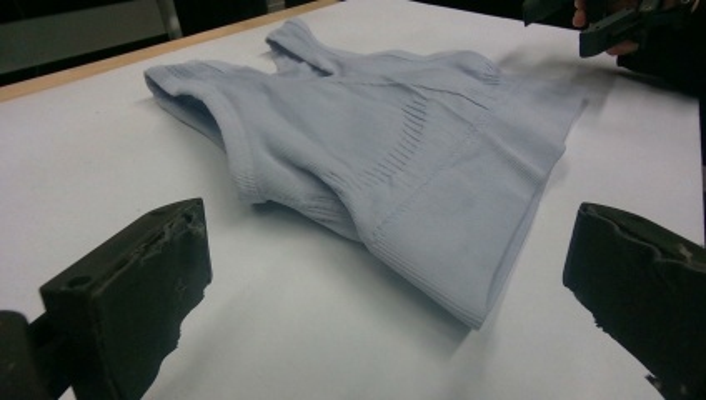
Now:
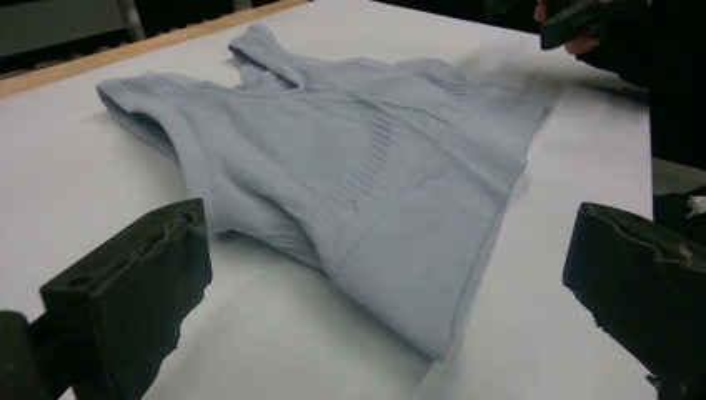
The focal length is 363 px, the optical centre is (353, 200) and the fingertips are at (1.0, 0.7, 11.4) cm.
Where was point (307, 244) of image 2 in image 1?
[342, 214]
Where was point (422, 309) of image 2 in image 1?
[458, 278]
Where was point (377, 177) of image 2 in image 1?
[412, 155]
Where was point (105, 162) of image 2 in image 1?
[150, 141]
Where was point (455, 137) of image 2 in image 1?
[491, 121]
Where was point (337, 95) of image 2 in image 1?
[373, 79]
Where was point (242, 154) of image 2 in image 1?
[281, 129]
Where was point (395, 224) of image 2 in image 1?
[430, 199]
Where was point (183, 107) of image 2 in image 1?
[225, 88]
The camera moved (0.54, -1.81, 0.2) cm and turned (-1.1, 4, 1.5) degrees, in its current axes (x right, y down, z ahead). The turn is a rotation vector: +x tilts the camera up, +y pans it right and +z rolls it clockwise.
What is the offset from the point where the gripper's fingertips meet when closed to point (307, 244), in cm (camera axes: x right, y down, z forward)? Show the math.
In image 1: (342, 214)
Lens distortion: small
With the camera's turn undone = (342, 214) rotated by (1.1, -4, -1.5) degrees = (317, 208)
Disparity in y = 208 − 244 = -36 px
Pixels from centre = 208 − 200 = 8 px
Depth = (focal length × move down − pixels from centre × move ahead) / disparity = (363 × (-1.81) − 8 × 0.2) / (-36) = (-657.03 − 1.6) / (-36) = -658.63 / (-36) = 18.3 cm
Right of the camera = (x − centre x) × depth / focal length = (307 − 353) × 18.3 / 363 = -2.3 cm
Down from the camera = (y − centre y) × depth / focal length = (244 − 200) × 18.3 / 363 = 2.2 cm
From the fingertips = (right, down, depth) − fingertips = (-2.3, 2.2, 18.3) − (1.0, 0.7, 11.4) = (-3.3, 1.5, 6.9) cm
Would closing now pinch that exact spot? no
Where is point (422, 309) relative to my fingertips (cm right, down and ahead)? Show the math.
In image 1: (458, 278)
Lens distortion: small
With the camera's turn undone = (458, 278) rotated by (1.1, -4, -1.5) degrees = (433, 267)
Disparity in y = 267 − 309 = -42 px
Pixels from centre = 267 − 200 = 67 px
Depth = (focal length × move down − pixels from centre × move ahead) / disparity = (363 × (-1.81) − 67 × 0.2) / (-42) = (-657.03 − 13.4) / (-42) = -670.43 / (-42) = 16.0 cm
Right of the camera = (x − centre x) × depth / focal length = (422 − 353) × 16.0 / 363 = 3.0 cm
Down from the camera = (y − centre y) × depth / focal length = (309 − 200) × 16.0 / 363 = 4.8 cm
From the fingertips = (right, down, depth) − fingertips = (3.0, 4.8, 16.0) − (1.0, 0.7, 11.4) = (2.0, 4.1, 4.6) cm
Would closing now pinch that exact spot? no
